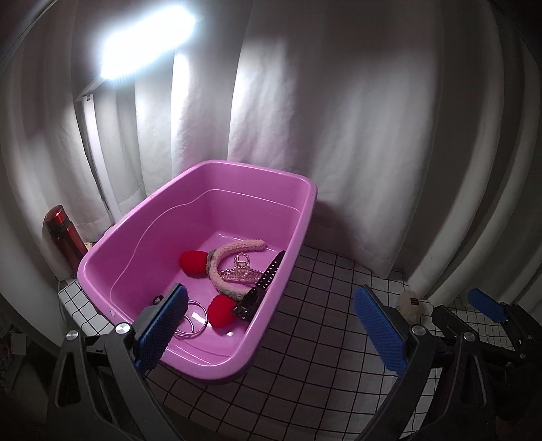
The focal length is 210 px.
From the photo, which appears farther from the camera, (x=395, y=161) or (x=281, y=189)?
(x=281, y=189)

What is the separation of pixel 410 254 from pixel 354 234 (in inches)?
6.39

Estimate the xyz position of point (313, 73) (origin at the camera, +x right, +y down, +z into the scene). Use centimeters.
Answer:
(7.2, -26.2, 27.9)

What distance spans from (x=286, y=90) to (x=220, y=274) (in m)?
0.365

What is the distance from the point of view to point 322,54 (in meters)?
0.255

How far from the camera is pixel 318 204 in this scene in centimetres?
45.0

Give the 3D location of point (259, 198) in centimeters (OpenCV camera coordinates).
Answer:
(-2.5, -5.8, 42.8)

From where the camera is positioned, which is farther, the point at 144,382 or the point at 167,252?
the point at 167,252

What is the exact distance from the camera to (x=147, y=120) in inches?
15.55

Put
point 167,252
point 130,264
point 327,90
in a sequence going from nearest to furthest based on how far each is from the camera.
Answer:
point 130,264, point 327,90, point 167,252

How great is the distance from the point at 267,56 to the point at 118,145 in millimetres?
424

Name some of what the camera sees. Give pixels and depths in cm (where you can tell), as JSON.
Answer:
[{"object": "white curtain", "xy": [338, 135], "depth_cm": 36.0}, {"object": "fuzzy headband", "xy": [234, 251]}, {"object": "red bottle", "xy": [64, 237]}, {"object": "lit desk lamp", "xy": [142, 40]}, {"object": "pink tub", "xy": [284, 271], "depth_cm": 21.1}]

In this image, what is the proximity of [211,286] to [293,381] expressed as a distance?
0.778ft

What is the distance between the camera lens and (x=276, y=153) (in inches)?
15.18

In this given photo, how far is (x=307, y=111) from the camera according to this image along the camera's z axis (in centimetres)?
33.0

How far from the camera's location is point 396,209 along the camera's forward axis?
0.319 metres

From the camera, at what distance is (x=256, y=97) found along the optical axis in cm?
31.2

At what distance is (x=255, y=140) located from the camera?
37.8 centimetres
